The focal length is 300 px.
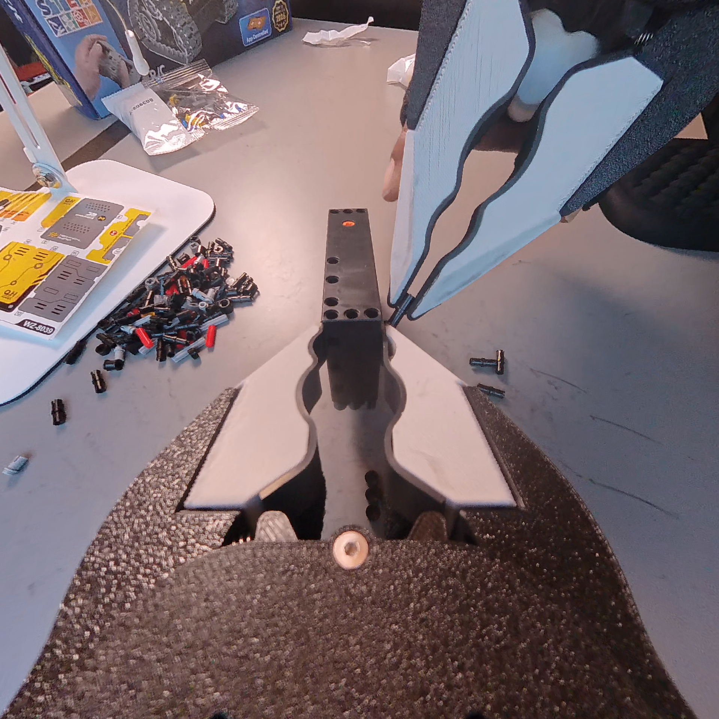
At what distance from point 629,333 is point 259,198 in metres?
0.31

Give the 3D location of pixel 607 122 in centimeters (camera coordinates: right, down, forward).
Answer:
(7.7, -7.4, 9.4)

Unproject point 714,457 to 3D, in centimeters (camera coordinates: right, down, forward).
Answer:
(19.5, 5.4, 16.6)

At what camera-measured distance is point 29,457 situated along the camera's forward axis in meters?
0.17

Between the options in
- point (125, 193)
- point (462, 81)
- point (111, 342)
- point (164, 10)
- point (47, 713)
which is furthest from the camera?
point (164, 10)

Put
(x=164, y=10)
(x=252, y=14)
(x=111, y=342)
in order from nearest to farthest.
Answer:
(x=111, y=342) < (x=164, y=10) < (x=252, y=14)

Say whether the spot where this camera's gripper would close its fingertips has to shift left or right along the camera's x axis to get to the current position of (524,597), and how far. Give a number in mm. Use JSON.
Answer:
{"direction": "right", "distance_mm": 25}

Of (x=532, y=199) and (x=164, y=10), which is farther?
(x=164, y=10)

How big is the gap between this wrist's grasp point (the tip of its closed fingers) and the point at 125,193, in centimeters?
28.4

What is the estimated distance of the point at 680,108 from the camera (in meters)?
0.09

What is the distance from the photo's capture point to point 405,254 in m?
0.12

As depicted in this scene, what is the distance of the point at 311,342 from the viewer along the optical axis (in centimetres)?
11.7

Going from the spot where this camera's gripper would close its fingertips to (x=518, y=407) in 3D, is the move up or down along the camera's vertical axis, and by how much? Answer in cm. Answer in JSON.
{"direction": "down", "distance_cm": 4.4}

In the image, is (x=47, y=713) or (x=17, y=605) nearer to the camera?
(x=47, y=713)

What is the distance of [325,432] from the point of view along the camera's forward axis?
0.18 meters

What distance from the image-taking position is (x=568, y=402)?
0.18 m

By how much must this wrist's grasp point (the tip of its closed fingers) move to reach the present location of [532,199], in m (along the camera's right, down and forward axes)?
(0.060, -0.041, -0.048)

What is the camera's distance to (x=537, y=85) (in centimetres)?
11.5

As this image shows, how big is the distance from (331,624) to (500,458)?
0.165 feet

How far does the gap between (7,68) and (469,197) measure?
1.110 feet

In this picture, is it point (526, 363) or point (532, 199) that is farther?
point (526, 363)

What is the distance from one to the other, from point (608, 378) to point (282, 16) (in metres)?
0.62

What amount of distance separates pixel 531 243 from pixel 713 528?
205mm

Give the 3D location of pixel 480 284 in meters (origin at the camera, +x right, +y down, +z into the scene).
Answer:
(0.090, -0.056, 0.226)

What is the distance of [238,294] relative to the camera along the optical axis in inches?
8.69

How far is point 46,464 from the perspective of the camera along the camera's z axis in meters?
0.17

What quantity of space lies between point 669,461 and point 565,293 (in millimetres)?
120
